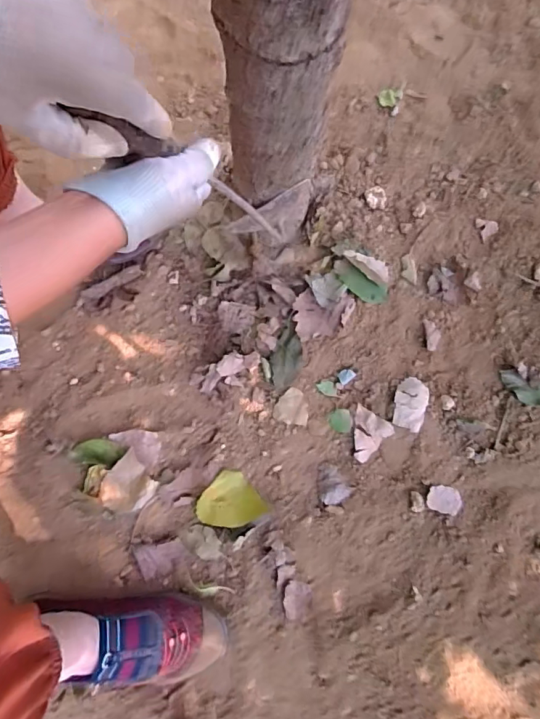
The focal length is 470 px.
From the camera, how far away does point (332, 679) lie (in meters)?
0.547

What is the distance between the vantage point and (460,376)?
65.3cm

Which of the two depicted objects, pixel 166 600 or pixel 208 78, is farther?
pixel 208 78

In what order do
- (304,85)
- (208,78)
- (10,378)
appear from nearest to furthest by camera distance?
1. (304,85)
2. (10,378)
3. (208,78)

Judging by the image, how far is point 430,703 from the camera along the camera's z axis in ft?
1.818

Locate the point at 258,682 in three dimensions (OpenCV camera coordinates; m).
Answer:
(-0.013, 0.370, 0.540)

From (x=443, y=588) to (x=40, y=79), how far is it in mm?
635

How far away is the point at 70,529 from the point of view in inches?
21.95

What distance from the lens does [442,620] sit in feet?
1.877

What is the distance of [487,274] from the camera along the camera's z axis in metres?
0.687

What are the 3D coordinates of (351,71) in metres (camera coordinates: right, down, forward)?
(0.128, -0.456, 0.749)

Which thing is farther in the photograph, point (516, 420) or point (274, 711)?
point (516, 420)

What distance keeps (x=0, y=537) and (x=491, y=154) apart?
0.853 meters

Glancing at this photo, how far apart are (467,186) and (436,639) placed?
621mm

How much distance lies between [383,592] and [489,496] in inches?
7.22

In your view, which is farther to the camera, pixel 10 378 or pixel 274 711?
pixel 10 378

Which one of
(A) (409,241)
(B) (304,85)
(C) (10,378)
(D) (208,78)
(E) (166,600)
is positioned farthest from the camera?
(D) (208,78)

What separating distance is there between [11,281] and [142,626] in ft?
1.256

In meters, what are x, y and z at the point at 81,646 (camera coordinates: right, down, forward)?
(-0.182, 0.278, 0.456)

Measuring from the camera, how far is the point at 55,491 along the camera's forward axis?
0.564 metres

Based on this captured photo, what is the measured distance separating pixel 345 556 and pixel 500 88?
29.23 inches

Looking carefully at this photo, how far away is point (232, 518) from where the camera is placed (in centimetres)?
55.4

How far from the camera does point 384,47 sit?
2.518ft
